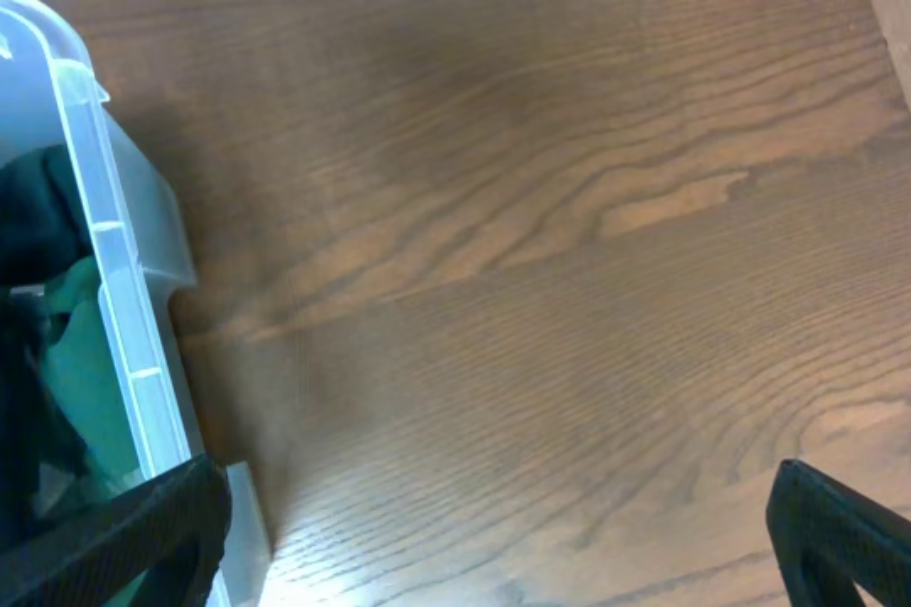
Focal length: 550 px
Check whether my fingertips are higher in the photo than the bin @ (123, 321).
No.
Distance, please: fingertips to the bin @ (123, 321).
149 mm.
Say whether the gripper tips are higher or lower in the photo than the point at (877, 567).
Higher.
